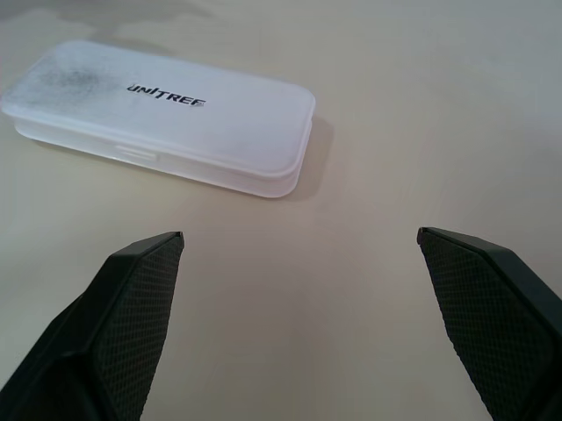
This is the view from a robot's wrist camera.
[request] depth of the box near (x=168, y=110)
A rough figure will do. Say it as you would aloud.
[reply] Nineteen centimetres
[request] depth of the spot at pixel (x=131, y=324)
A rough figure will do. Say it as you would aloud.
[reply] Seven centimetres
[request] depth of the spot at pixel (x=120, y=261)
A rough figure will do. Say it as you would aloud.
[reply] Seven centimetres
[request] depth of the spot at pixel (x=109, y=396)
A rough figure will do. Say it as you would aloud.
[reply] Six centimetres
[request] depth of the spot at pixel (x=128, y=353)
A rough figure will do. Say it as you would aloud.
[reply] Six centimetres
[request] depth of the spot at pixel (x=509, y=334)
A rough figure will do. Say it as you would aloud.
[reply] Six centimetres
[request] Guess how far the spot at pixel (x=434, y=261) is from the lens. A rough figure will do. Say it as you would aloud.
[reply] Nine centimetres
